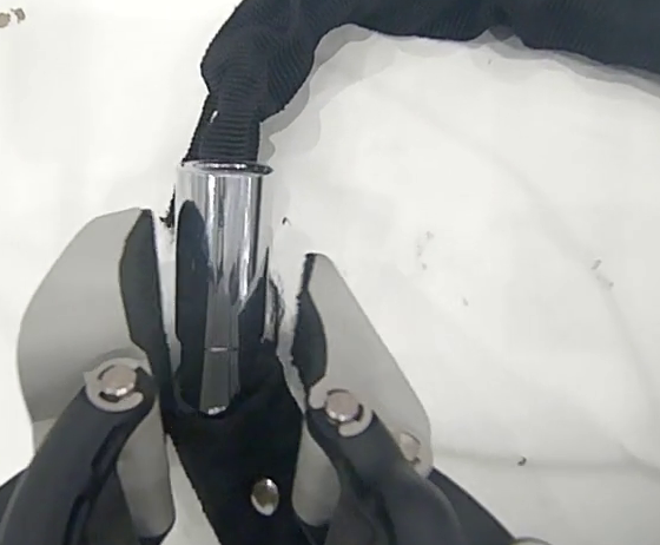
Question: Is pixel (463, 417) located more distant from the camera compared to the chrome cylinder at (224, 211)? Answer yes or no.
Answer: yes

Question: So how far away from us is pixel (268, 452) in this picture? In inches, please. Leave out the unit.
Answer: 4.4

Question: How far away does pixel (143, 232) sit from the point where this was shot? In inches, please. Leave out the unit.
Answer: 4.2

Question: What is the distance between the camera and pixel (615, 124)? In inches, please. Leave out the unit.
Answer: 6.0

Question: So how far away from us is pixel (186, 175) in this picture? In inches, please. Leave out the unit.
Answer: 4.1

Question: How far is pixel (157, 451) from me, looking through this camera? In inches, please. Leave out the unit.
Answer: 3.3

